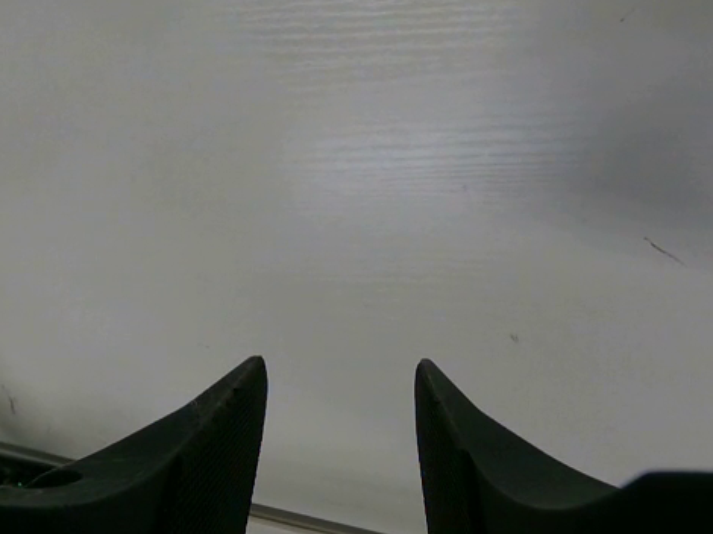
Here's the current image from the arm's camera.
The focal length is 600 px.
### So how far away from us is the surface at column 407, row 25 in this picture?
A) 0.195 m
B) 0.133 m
A

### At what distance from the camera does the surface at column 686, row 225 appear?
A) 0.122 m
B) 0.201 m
B

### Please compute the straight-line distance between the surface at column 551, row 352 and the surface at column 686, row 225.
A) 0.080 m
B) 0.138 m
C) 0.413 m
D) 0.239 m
A

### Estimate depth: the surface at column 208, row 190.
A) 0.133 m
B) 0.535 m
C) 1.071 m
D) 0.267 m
D

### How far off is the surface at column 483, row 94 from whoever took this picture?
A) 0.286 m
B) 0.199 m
B

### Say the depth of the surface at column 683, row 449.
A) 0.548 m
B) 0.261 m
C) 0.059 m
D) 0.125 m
B

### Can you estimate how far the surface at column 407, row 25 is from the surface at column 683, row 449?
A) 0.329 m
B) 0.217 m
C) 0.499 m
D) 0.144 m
B

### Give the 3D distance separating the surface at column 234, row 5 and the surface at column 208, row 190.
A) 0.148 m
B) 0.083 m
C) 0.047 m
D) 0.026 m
B

